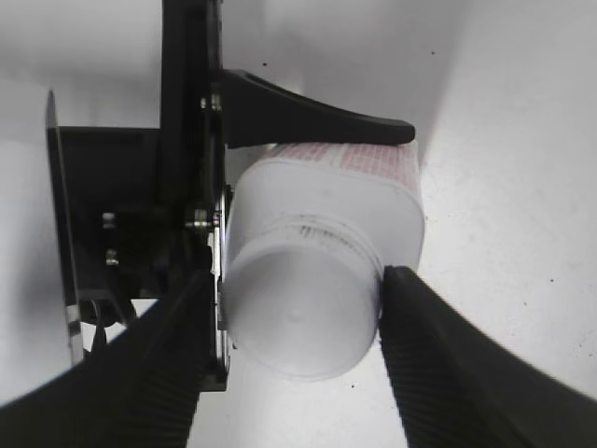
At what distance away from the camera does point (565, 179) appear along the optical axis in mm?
205

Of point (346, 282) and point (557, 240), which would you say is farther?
point (557, 240)

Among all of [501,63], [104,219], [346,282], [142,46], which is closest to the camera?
[346,282]

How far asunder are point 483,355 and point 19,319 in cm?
9.0

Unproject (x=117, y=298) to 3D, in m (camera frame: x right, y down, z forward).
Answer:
(-0.061, 0.031, 0.154)

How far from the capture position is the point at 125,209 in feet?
0.458

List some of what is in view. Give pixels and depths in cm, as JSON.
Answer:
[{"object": "cap", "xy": [300, 313], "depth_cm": 11.1}]

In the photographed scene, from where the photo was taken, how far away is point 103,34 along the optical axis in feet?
0.768

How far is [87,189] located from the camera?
0.466 ft

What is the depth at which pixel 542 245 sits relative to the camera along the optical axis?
21.6 cm

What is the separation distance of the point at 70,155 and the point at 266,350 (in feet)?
0.290

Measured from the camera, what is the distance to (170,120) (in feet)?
0.499

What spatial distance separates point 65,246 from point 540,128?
0.624 feet

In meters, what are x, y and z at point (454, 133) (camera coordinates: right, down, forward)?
(0.070, -0.033, 0.210)

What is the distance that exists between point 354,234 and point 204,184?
0.062 metres

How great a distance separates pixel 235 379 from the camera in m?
0.287

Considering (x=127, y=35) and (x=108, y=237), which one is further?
(x=127, y=35)

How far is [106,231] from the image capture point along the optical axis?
0.141 m
